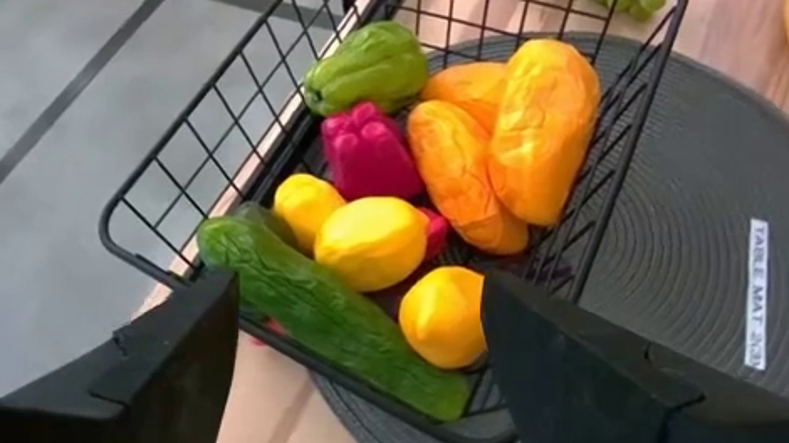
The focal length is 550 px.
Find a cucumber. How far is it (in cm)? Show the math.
Location: (328, 316)
Edges: (200, 228), (463, 410)
Span in pixels = √((463 - 200)² + (410 - 228)²) = 320 px
Physical span ≈ 17.6 cm
Distance = focal length × physical span / span in pixels = 550 × 17.6 / 320 = 30.2 cm
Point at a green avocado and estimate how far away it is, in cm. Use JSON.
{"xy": [373, 71], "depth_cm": 37.1}
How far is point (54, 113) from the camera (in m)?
1.760
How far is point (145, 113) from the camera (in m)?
1.681
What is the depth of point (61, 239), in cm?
150.3
